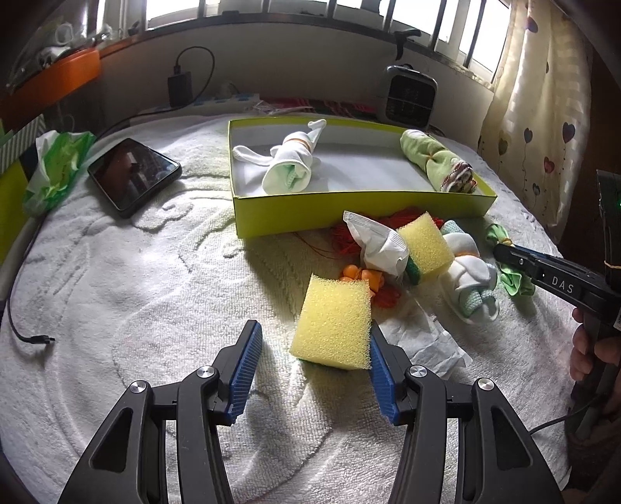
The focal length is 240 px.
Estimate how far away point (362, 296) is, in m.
0.11
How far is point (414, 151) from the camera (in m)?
0.25
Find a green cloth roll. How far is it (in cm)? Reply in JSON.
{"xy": [512, 279], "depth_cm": 16.4}
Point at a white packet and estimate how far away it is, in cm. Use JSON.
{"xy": [379, 246], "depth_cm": 12.7}
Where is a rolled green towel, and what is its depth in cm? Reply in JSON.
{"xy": [439, 161], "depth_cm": 22.2}
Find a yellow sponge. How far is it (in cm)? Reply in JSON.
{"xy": [334, 322], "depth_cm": 10.5}
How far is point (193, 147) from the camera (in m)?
0.23
